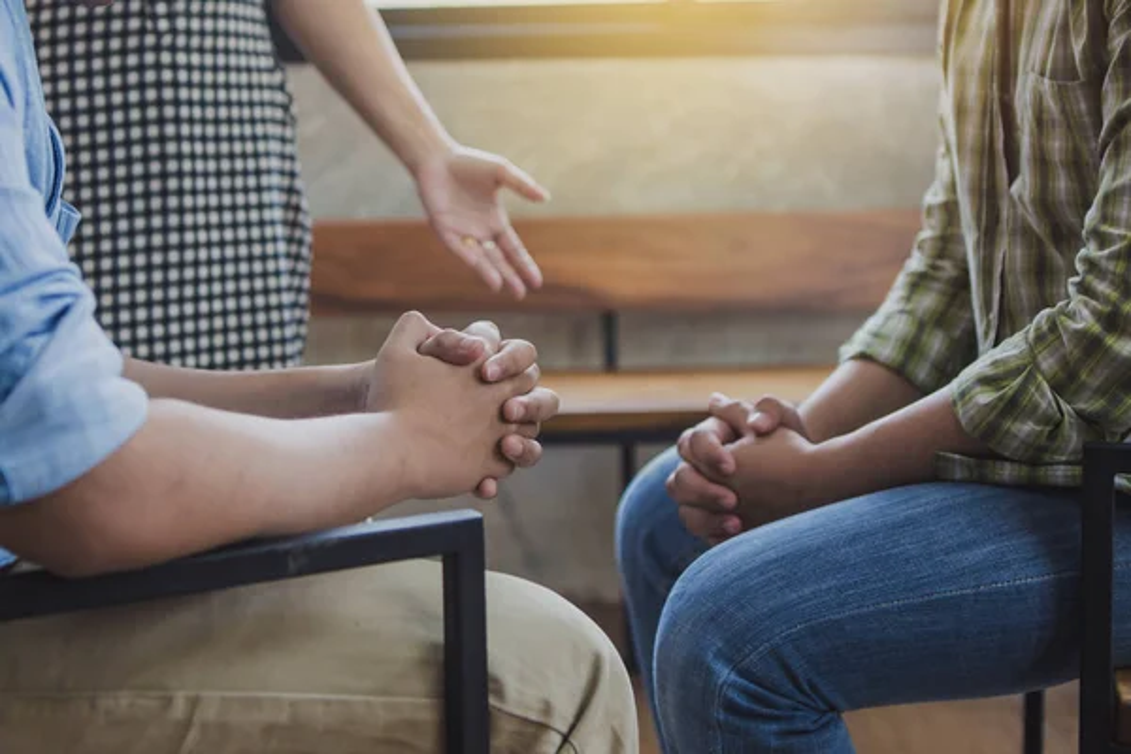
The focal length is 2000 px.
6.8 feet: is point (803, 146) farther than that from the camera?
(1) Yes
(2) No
1

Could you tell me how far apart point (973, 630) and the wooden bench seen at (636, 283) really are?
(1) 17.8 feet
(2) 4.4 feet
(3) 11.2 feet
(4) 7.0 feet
2

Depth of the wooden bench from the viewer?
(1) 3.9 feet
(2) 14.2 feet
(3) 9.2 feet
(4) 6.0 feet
3

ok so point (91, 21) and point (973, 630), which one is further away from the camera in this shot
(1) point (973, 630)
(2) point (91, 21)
2

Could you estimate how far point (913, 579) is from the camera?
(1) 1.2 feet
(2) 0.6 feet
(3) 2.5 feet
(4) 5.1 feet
4

